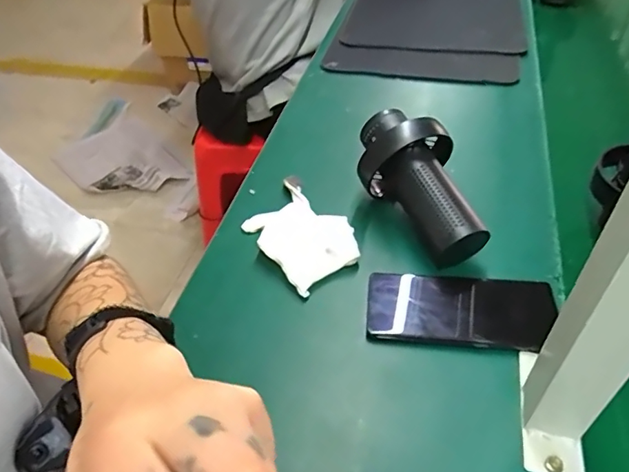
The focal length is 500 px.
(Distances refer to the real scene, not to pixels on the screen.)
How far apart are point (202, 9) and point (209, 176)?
365 millimetres

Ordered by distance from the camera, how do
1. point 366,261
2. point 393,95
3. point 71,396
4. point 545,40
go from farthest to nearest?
1. point 545,40
2. point 393,95
3. point 366,261
4. point 71,396

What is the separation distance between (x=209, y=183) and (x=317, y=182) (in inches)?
26.05

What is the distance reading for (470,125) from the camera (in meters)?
0.695

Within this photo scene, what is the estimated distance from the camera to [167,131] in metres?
1.919

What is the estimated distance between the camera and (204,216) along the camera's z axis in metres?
1.250

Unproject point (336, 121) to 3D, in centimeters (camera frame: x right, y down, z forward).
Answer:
(3.0, -15.8, 69.8)

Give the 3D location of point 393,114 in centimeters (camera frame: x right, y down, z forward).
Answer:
(8.4, -13.0, 53.8)

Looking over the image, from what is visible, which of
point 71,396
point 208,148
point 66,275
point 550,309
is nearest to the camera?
point 71,396

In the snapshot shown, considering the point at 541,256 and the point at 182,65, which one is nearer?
the point at 541,256

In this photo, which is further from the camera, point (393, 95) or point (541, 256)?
point (393, 95)

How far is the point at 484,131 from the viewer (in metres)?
0.675

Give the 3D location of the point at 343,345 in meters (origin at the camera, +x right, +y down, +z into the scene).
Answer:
(0.025, 0.096, 0.441)

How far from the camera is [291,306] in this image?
0.474 m

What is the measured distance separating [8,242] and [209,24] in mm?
827

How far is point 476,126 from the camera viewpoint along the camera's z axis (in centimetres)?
68.5

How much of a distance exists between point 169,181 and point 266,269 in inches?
50.84

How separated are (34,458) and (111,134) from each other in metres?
1.780

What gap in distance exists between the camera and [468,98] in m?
0.717

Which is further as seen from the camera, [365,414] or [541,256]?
[541,256]

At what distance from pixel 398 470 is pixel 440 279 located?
0.175 m

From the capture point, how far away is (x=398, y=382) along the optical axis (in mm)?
413

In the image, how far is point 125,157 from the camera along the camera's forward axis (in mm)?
1745
